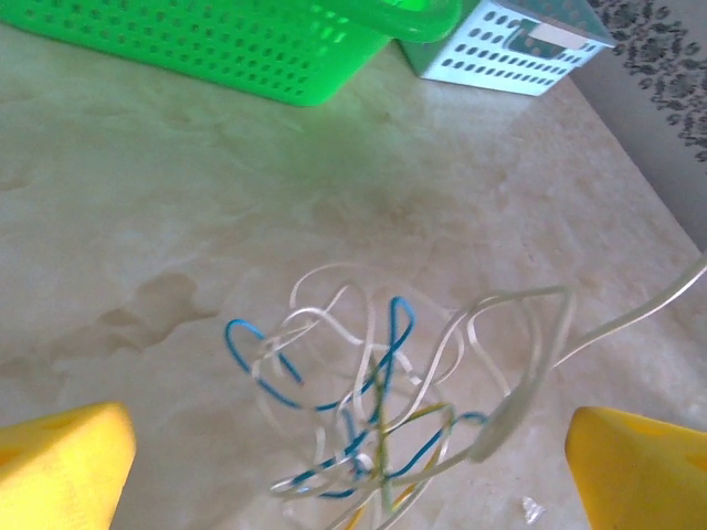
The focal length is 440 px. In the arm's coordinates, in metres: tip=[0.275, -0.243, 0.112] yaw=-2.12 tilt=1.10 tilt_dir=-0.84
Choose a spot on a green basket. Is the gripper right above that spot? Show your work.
Green basket: pixel (283, 50)
Going straight down, the gripper lands at: (221, 475)
Offset right in the image: about -0.015 m, ignoring height (the point only appears right of the landing spot because of the viewpoint)
Offset up in the image: about 0.190 m
Image right, in the arm's axes = (cos(yaw), sin(yaw)) = (cos(-2.12), sin(-2.12)) = (-0.522, -0.853)
Image up, in the arm's axes = (-sin(yaw), cos(yaw)) = (0.853, -0.522)
Move = offset right * image right + offset up * image up = -0.015 * (-0.522, -0.853) + 0.190 * (0.853, -0.522) = (0.170, -0.086) m
Goal = tip + move = (0.275, -0.243) + (0.170, -0.086) = (0.445, -0.329) m
Length of the move = sqrt(0.170^2 + (-0.086)^2) = 0.191 m
Lined up (within 0.02 m)? 0.191 >= 0.02, so no
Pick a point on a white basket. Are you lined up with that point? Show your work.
White basket: pixel (519, 46)
Going straight down, the gripper lands at: (221, 475)
Offset right in the image: about 0.178 m
Offset up in the image: about 0.333 m
Image right, in the arm's axes = (cos(yaw), sin(yaw)) = (cos(-2.12), sin(-2.12)) = (-0.522, -0.853)
Image up, in the arm's axes = (-sin(yaw), cos(yaw)) = (0.853, -0.522)
Move = offset right * image right + offset up * image up = 0.178 * (-0.522, -0.853) + 0.333 * (0.853, -0.522) = (0.191, -0.326) m
Goal = tip + move = (0.275, -0.243) + (0.191, -0.326) = (0.466, -0.569) m
Length of the move = sqrt(0.191^2 + (-0.326)^2) = 0.378 m
Lined up (within 0.02 m)? 0.378 >= 0.02, so no
